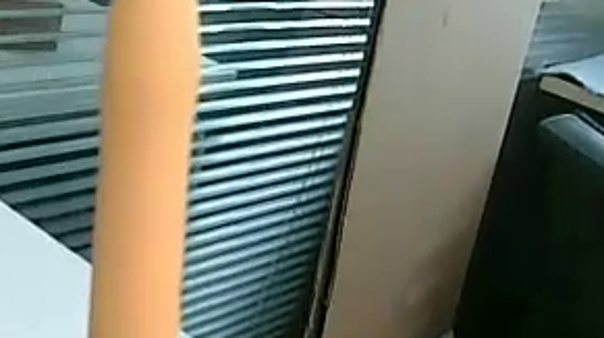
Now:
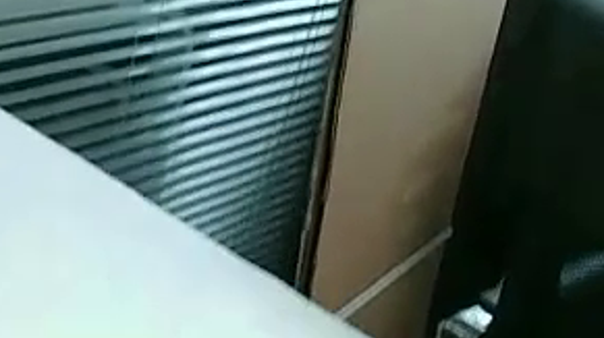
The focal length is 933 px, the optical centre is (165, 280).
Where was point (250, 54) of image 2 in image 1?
[259, 158]
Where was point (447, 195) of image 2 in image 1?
[449, 297]
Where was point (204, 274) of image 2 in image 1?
out of view
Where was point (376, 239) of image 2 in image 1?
out of view
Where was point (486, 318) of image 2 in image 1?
out of view
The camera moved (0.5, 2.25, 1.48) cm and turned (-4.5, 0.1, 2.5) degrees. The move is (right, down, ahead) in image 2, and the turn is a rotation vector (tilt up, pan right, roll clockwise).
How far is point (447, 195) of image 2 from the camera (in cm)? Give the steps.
Match in image 1: (449, 297)
Lens distortion: small
Without the rotation = (449, 297) rotated by (4.5, -0.1, -2.5) degrees = (447, 211)
Parallax in y = 211 − 195 = 16 px
Pixels from centre = 211 − 280 = -69 px
Depth = (focal length × move down − pixels from centre × move ahead) ÷ parallax = (933 × 2.25 − (-69) × 1.48) ÷ 16 = (2099.25 − (-102.12)) ÷ 16 = 2201.37 ÷ 16 = 137.6 cm
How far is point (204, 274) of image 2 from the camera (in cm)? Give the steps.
Match in image 1: out of view, so can't triangulate
Depth ≈ 54.7 cm
